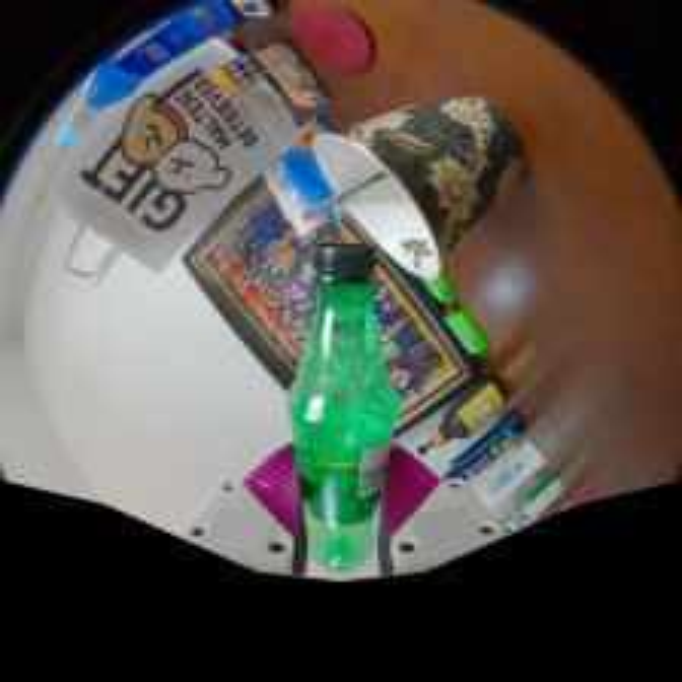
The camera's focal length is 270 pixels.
Query: Depth comparison between the spot at (485, 369) and the spot at (165, 418): which is farther?
Result: spot at (165, 418)
Query: Which is closer to where the photo was taken from, the spot at (208, 263) or the spot at (397, 223)?
Result: spot at (397, 223)
Query: From where this photo was taken, how far away is the spot at (503, 220)? Report lengths in millimetres. Digits only.
Result: 160
Query: camera to the spot at (479, 175) distance pls
Report lengths in millimetres. Digits only.
Result: 88
Query: What is the depth value of the spot at (476, 293)? Report lengths in millimetres. Digits only.
Result: 302
Query: Judging from the image, how far is the spot at (476, 293) from the spot at (165, 418)? Report lengths in millimetres. Digits only.
Result: 814
